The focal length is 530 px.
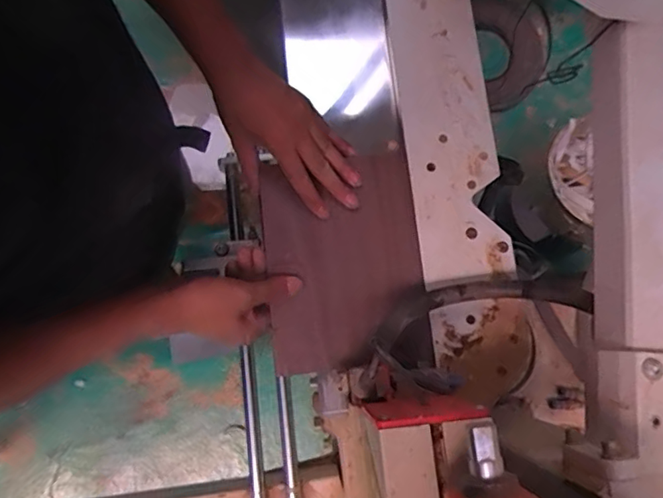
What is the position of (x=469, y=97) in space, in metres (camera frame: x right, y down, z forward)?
(0.171, -0.188, 0.652)

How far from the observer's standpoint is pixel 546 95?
166.7 centimetres

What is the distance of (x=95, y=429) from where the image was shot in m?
1.41

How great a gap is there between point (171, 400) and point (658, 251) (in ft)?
4.35

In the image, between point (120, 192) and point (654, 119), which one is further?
point (654, 119)

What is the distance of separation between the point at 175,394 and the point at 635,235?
131.7cm

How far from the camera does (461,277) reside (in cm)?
60.6

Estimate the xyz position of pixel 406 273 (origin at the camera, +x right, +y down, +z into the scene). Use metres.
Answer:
(0.088, 0.029, 0.612)

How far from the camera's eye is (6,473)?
140.9cm

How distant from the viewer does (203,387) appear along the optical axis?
4.871 ft

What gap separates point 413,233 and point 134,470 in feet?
4.00

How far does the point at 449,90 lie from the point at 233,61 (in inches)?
10.59

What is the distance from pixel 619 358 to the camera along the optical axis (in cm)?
42.7

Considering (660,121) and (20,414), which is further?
(20,414)

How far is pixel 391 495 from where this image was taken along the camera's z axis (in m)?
0.35

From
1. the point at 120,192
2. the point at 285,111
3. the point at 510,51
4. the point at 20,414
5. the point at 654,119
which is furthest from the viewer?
the point at 510,51

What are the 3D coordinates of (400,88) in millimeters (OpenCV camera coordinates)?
(87, -200, 658)

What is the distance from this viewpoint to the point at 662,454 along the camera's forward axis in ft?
1.31

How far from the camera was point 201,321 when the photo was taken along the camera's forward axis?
0.53 metres

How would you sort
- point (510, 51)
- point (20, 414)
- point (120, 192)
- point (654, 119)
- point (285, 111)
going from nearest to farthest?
1. point (120, 192)
2. point (654, 119)
3. point (285, 111)
4. point (20, 414)
5. point (510, 51)

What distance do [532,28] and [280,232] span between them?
151.2 cm

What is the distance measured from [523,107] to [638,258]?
1.36 metres
